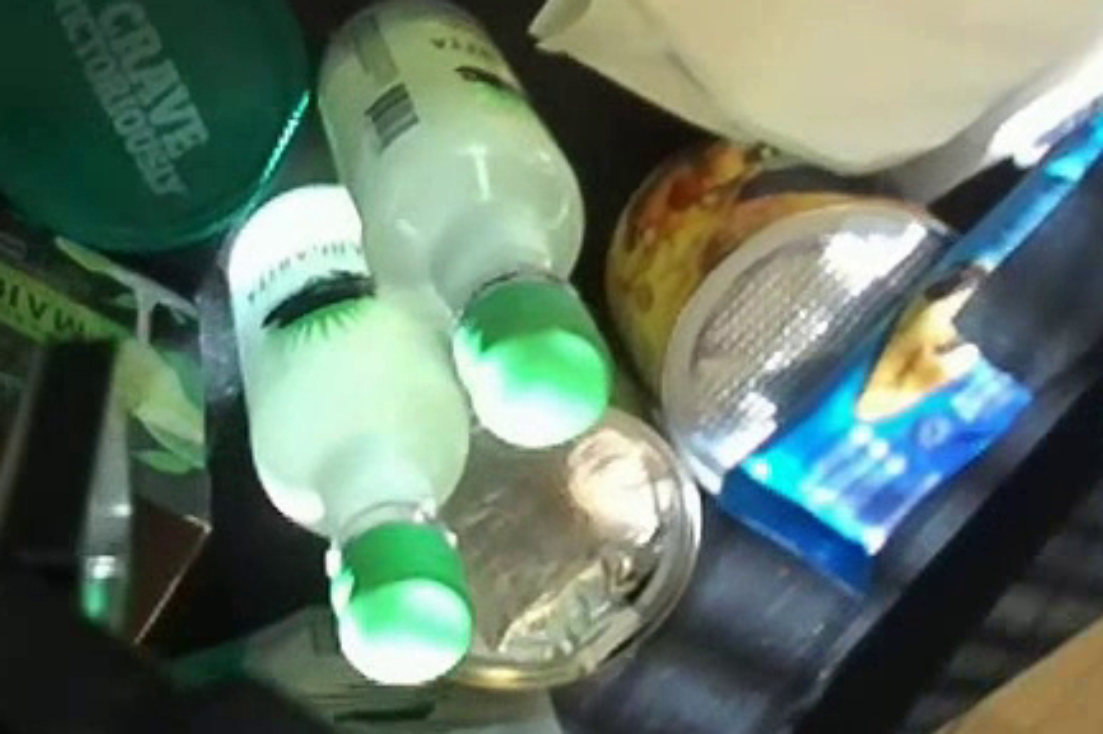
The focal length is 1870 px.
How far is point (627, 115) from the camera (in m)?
0.481
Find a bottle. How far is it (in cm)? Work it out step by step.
Location: (459, 172)
Edges: (369, 258), (576, 186)
Size in the image = √((576 − 369)² + (258 − 186)²) = 219 px
True size ≈ 4.5 cm
Distance = focal length × true size ÷ size in the image = 1870 × 4.5 ÷ 219 = 38.4 cm
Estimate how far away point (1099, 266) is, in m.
0.432
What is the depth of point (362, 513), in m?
0.368
